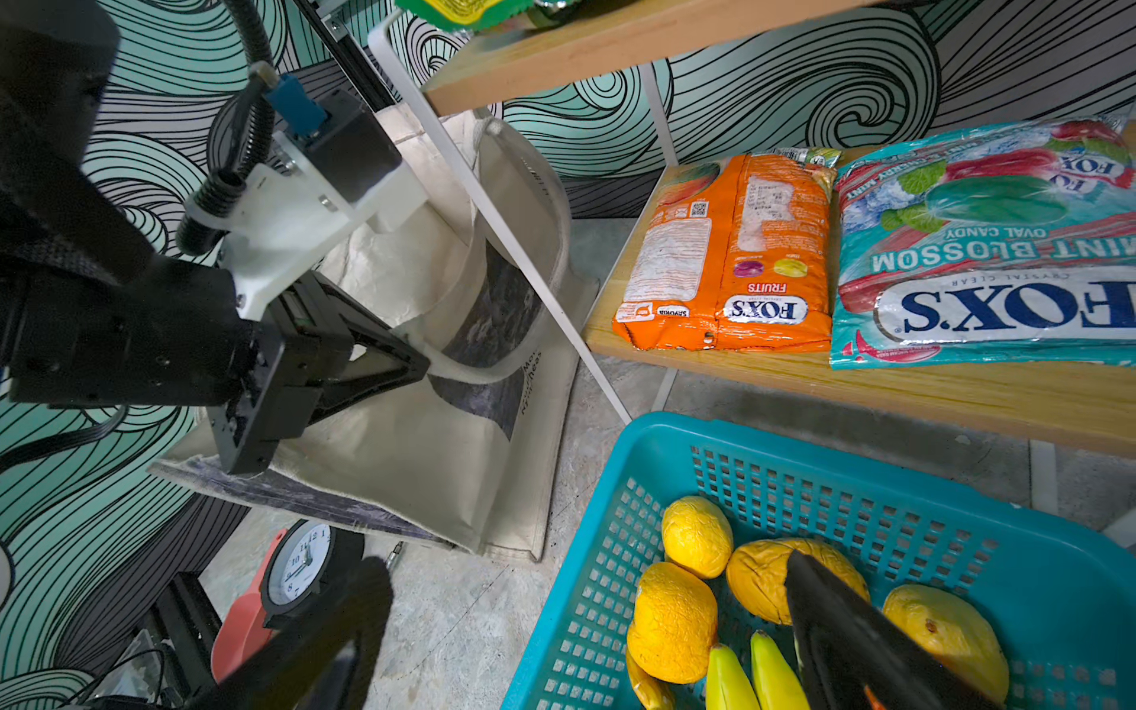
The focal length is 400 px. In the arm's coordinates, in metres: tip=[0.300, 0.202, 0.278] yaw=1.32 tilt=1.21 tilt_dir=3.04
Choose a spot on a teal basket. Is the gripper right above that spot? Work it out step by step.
Teal basket: at (1047, 578)
Going straight down, the gripper lands at: (709, 663)
Gap right in the image ≈ 0.173 m
Gap up in the image ≈ 0.023 m
Image right, in the arm's axes = (cos(yaw), sin(yaw)) = (cos(1.32), sin(1.32)) = (0.248, 0.969)
Image up, in the arm's axes = (-sin(yaw), cos(yaw)) = (-0.969, 0.248)
Move = gap right * image right + gap up * image up = 0.173 * (0.248, 0.969) + 0.023 * (-0.969, 0.248) = (0.021, 0.173) m
Goal = tip + move = (0.300, 0.202) + (0.021, 0.173) = (0.321, 0.375) m
Length of the move = sqrt(0.021^2 + 0.173^2) = 0.174 m
Lined up (within 0.02 m)? 0.174 >= 0.02, so no
